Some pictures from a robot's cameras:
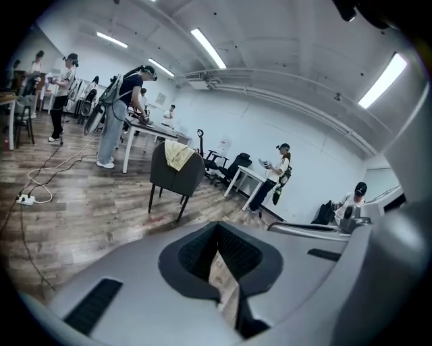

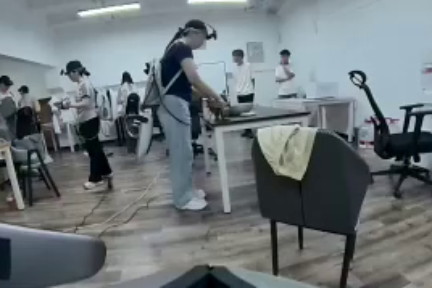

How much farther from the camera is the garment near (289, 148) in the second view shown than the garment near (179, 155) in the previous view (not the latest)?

11.8 cm.

